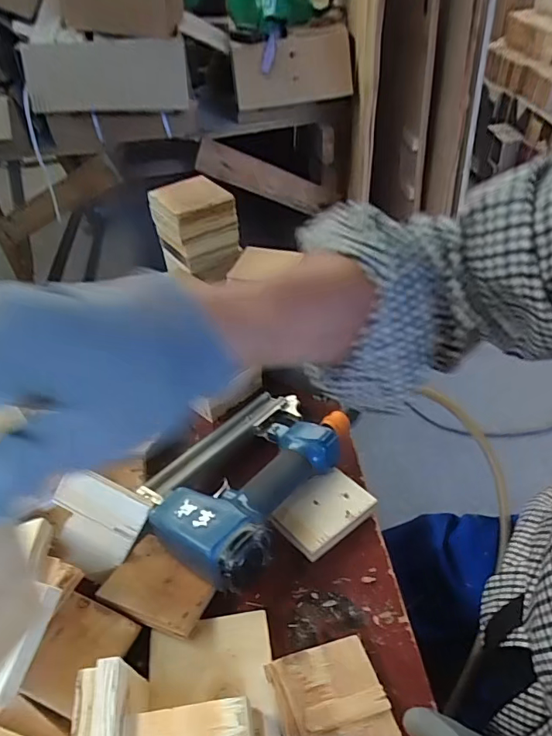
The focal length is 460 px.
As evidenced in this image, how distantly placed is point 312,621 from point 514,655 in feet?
0.58

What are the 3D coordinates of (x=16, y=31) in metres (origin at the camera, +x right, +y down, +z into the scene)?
(-0.577, -0.692, 1.261)

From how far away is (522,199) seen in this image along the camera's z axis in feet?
0.99

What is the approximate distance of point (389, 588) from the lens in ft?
1.29

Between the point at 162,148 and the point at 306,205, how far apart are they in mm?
432

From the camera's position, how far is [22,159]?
136.0 cm

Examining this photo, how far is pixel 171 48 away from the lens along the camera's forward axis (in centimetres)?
127.0

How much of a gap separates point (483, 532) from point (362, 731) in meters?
0.28

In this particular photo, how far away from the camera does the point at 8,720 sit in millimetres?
281

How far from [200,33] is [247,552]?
4.208ft

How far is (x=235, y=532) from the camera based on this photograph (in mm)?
359

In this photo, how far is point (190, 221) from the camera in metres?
0.67

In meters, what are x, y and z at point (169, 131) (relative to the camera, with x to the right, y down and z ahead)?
(-0.280, -0.564, 1.417)

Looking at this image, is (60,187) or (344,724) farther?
(60,187)

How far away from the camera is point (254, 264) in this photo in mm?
705

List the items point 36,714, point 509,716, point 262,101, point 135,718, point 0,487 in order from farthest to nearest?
point 262,101 > point 509,716 > point 36,714 > point 135,718 > point 0,487

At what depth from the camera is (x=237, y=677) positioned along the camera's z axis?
12.75 inches

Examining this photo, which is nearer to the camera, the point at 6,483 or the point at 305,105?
the point at 6,483

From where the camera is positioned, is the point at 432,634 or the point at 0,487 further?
the point at 432,634

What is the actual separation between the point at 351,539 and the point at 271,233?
1.31 metres

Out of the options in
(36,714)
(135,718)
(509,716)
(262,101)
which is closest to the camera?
(135,718)

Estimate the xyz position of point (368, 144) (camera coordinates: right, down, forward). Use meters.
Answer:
(0.271, -0.601, 1.603)

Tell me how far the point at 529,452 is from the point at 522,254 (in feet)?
3.56
